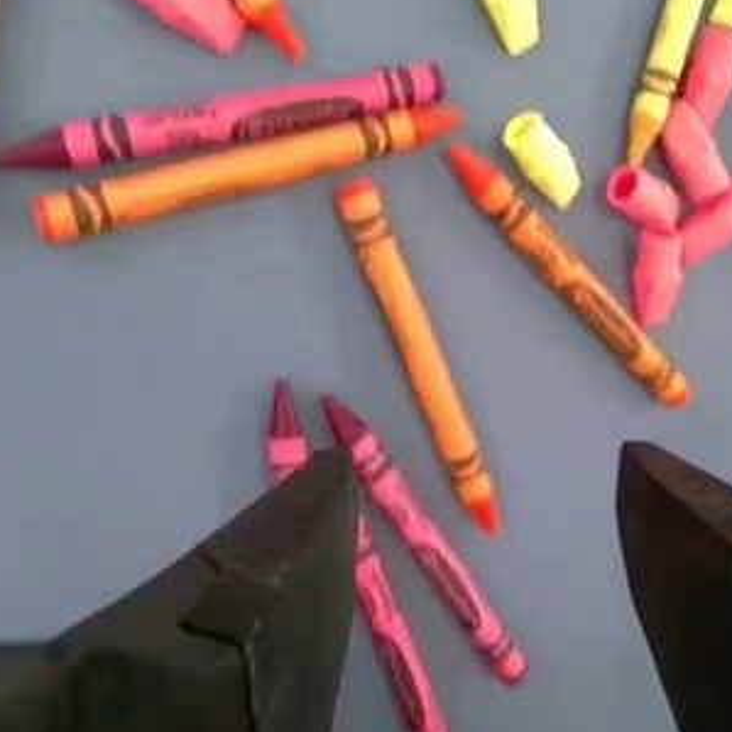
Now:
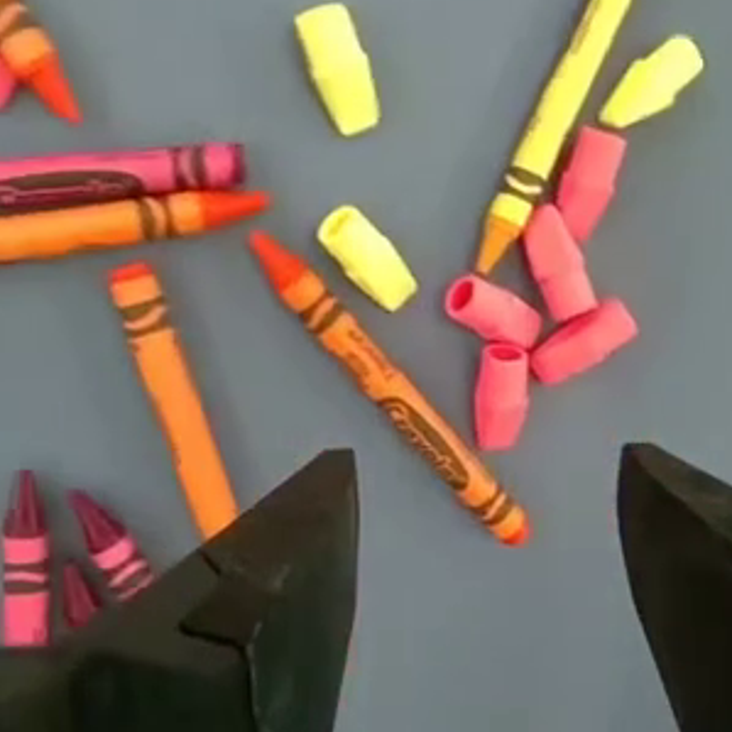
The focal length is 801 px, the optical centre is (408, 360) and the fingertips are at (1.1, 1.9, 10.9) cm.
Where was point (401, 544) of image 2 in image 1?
[586, 415]
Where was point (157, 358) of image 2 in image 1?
[383, 266]
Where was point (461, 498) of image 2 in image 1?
[632, 368]
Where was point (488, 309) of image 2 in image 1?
[645, 195]
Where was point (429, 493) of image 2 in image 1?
[605, 365]
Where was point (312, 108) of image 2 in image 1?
[483, 30]
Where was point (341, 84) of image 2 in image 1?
[510, 4]
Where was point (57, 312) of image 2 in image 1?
[297, 231]
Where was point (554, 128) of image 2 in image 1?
[681, 30]
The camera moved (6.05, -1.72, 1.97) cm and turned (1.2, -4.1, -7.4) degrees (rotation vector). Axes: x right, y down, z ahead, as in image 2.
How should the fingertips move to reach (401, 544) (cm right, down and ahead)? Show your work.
In image 1: (586, 415)
Lens distortion: small
Corrected for the turn = (586, 415) rotated by (-1.2, 4.1, 7.4) degrees = (638, 460)
Disparity in x = 638 − 401 = 237 px
Pixels from centre = 638 − 408 = 230 px
Depth = (focal length × move right − pixels from centre × move ahead) ÷ disparity = (801 × 6.05 − 230 × 1.97) ÷ 237 = (4846.05 − 453.1) ÷ 237 = 4392.95 ÷ 237 = 18.5 cm
Right of the camera = (x − centre x) × depth ÷ focal length = (401 − 408) × 18.5 ÷ 801 = -0.2 cm
Down from the camera = (y − centre y) × depth ÷ focal length = (544 − 360) × 18.5 ÷ 801 = 4.2 cm
Offset = (right, down, depth) − fingertips = (-0.2, 4.2, 18.5) − (1.1, 1.9, 10.9) = (-1.3, 2.3, 7.6) cm
Between the fingers? no
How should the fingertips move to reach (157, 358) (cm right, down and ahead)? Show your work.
In image 1: (383, 266)
Lens distortion: small
Corrected for the turn = (383, 266) rotated by (-1.2, 4.1, 7.4) degrees = (451, 284)
Disparity in x = 451 − 157 = 294 px
Pixels from centre = 451 − 408 = 43 px
Depth = (focal length × move right − pixels from centre × move ahead) ÷ disparity = (801 × 6.05 − 43 × 1.97) ÷ 294 = (4846.05 − 84.71) ÷ 294 = 4761.34 ÷ 294 = 16.2 cm
Right of the camera = (x − centre x) × depth ÷ focal length = (157 − 408) × 16.2 ÷ 801 = -5.1 cm
Down from the camera = (y − centre y) × depth ÷ focal length = (358 − 360) × 16.2 ÷ 801 = 0.0 cm
Offset = (right, down, depth) − fingertips = (-5.1, 0.0, 16.2) − (1.1, 1.9, 10.9) = (-6.2, -1.9, 5.3) cm
Between the fingers? no
